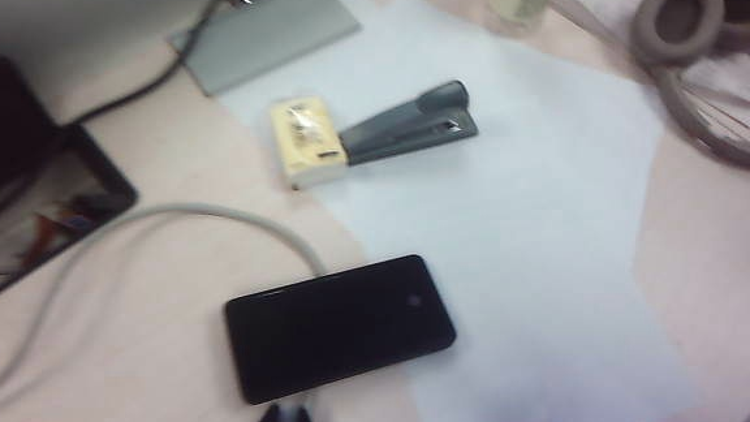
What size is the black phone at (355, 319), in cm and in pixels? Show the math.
Physical span ≈ 16.6 cm
Edges: (234, 354), (439, 295)
Apparent span = √((439 - 234)² + (354 - 295)²) = 213 px
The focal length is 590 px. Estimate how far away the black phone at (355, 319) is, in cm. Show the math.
Distance = focal length · physical span / apparent span = 590 · 16.6 / 213 = 46.0 cm
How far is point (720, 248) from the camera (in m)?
0.52
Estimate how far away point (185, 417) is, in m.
0.43
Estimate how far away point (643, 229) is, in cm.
52.5
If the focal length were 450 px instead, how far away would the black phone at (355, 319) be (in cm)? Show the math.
Distance = focal length · physical span / apparent span = 450 · 16.6 / 213 = 35.1 cm
